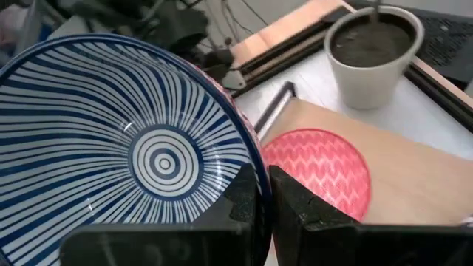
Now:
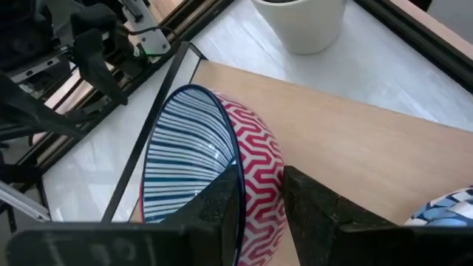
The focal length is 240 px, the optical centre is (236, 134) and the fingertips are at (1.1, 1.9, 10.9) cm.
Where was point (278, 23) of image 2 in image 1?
[346, 81]
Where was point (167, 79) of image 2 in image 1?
[272, 105]
